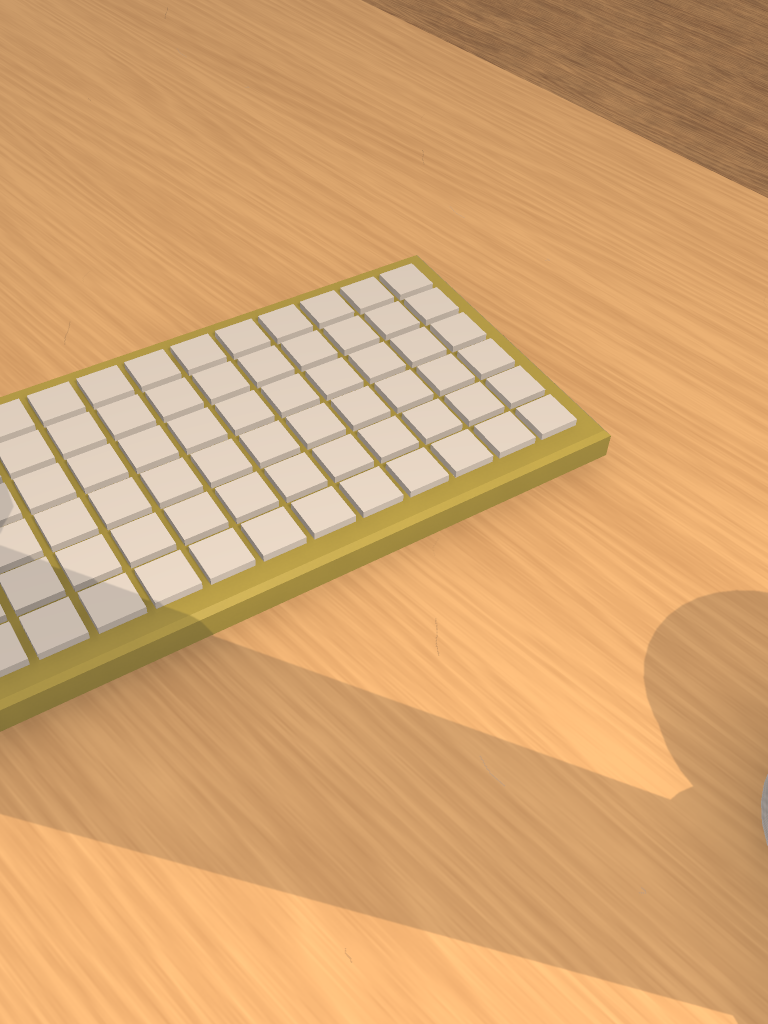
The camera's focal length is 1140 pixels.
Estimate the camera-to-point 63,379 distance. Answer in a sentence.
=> Along the camera's viewing axis, point 63,379 is 42.8 centimetres out.
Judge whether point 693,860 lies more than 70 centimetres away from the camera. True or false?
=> false
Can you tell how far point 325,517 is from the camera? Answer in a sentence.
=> Point 325,517 sits 38.2 centimetres from the camera.
